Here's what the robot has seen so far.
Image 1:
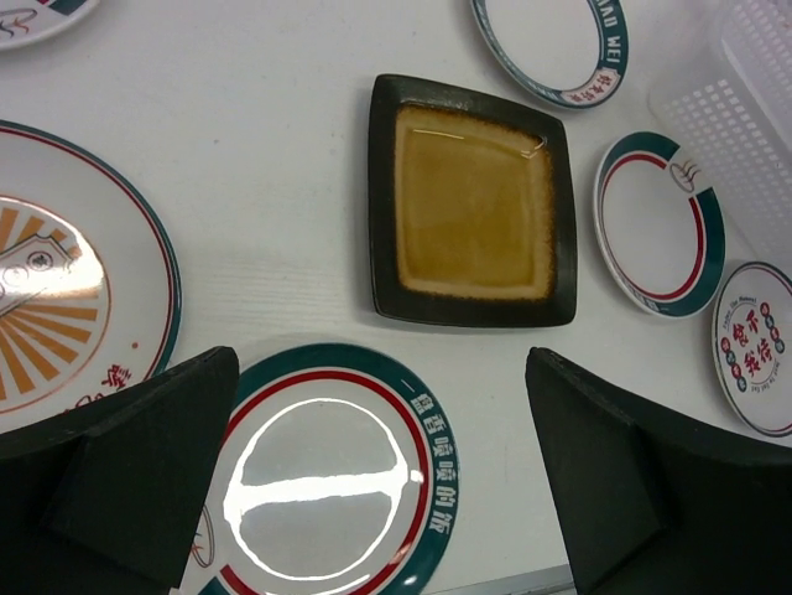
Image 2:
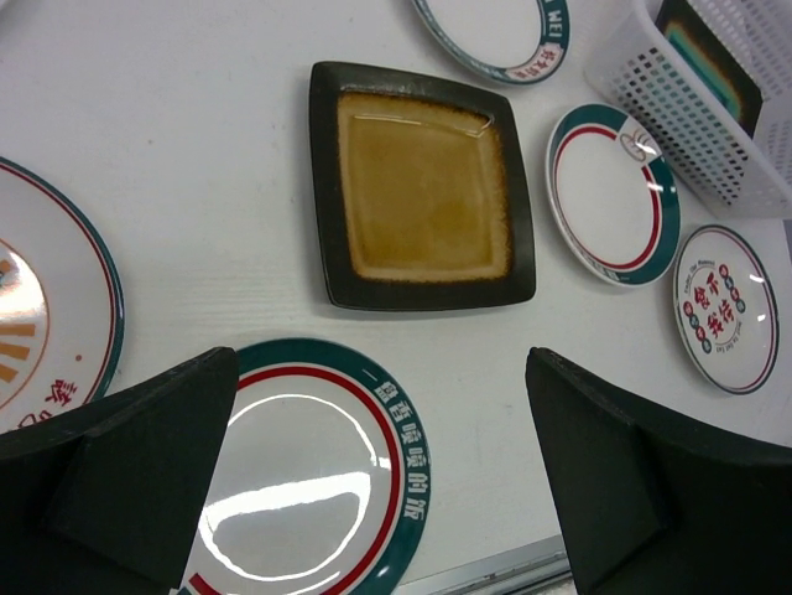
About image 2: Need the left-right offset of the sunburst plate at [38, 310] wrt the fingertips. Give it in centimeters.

The lateral move that lines the hand up with the sunburst plate at [38, 310] is 20.3 cm to the left.

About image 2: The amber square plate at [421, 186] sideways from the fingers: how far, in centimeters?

Compared with the fingertips, the amber square plate at [421, 186] sits off to the side by 2.4 cm to the right.

